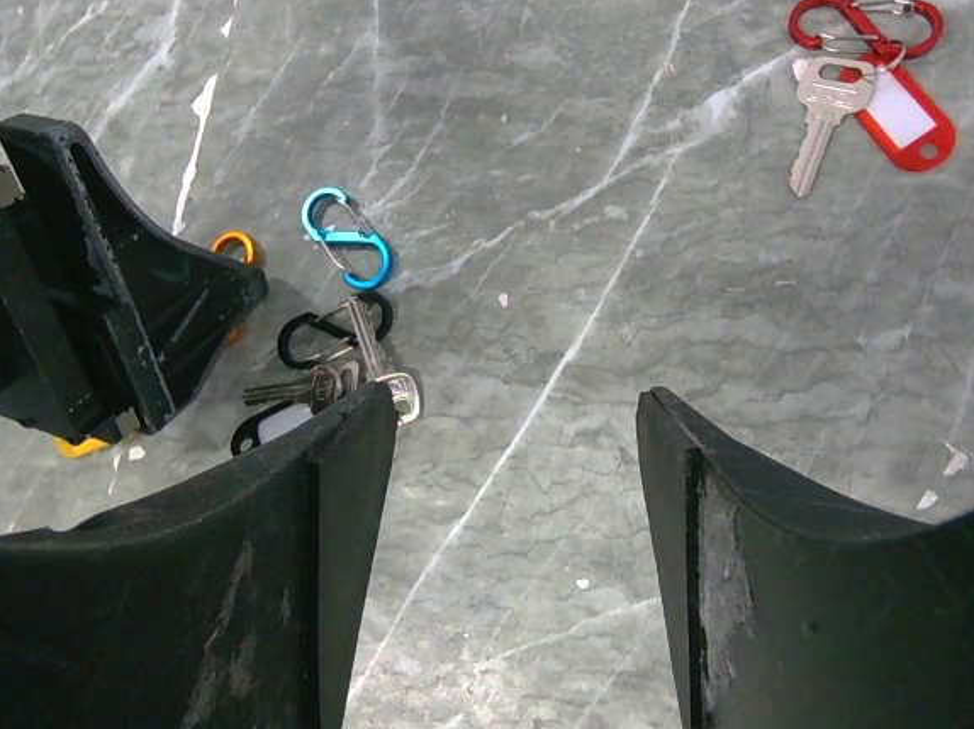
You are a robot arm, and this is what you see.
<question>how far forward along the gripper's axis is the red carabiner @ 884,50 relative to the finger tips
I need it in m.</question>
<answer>0.142 m or so.</answer>
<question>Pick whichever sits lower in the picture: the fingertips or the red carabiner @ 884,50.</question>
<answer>The fingertips are lower in the picture.</answer>
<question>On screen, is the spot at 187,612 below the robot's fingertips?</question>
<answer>Yes.</answer>
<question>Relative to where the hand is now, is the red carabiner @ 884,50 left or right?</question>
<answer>Right, that's it.</answer>
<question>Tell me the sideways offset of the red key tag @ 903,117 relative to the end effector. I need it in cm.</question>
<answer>Roughly 13.1 cm to the right.</answer>
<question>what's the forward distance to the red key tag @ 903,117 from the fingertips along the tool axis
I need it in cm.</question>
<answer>Roughly 12.1 cm ahead of the tips.</answer>
